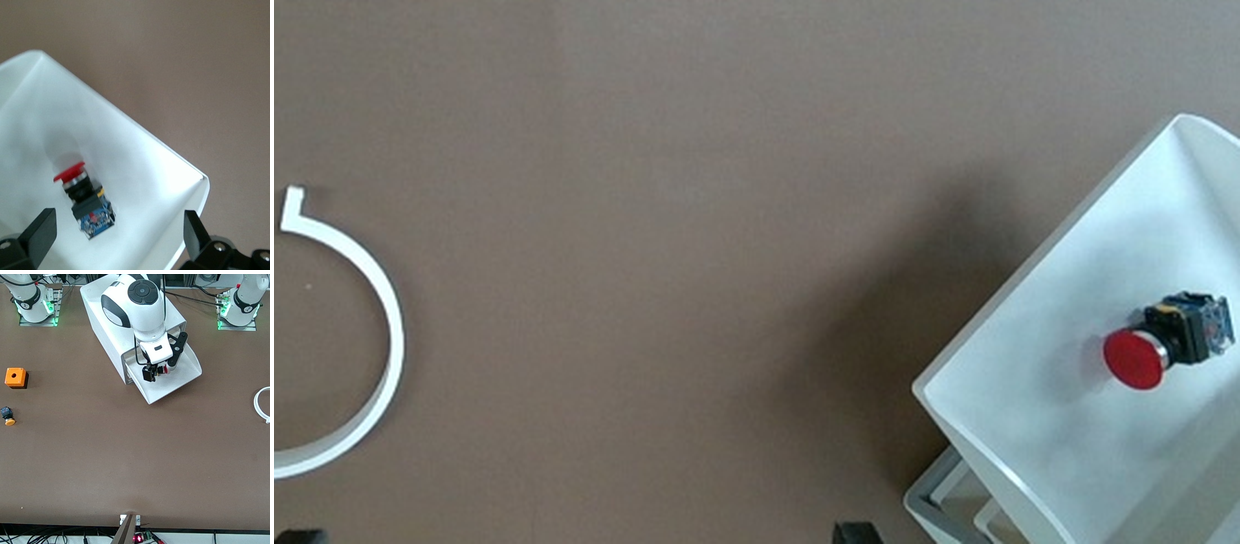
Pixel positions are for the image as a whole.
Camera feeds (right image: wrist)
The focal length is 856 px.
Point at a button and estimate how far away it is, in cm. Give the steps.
Position in the image: (1146, 353)
Edges: (1121, 383), (1144, 336)
Apparent span = √((1144 - 1121)² + (383 - 336)²) = 52 px
True span ≈ 3.3 cm
Distance = focal length · true span / apparent span = 856 · 3.3 / 52 = 54.3 cm
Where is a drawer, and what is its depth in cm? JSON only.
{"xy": [1029, 433], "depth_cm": 52.1}
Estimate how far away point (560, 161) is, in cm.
56.7
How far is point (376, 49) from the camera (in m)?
0.52
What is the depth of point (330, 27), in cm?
51.5
